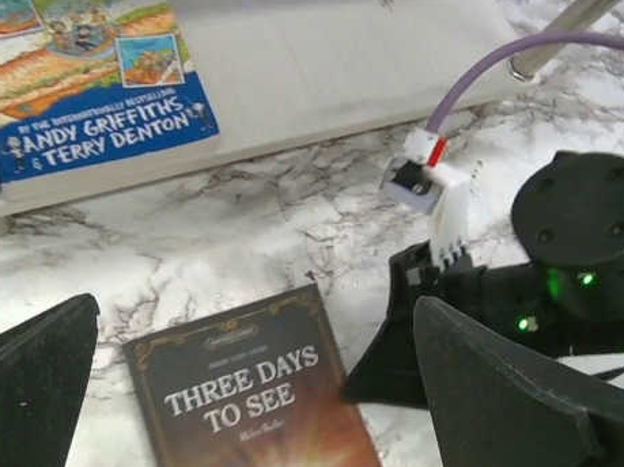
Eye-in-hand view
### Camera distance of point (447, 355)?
4.8 inches

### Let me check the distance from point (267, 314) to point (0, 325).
7.2 inches

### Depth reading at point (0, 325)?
13.1 inches

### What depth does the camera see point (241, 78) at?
15.5 inches

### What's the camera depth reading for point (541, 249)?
9.1 inches

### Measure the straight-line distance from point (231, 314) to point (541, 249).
9.1 inches

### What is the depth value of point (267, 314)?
15.8 inches

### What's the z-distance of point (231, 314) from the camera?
15.4 inches

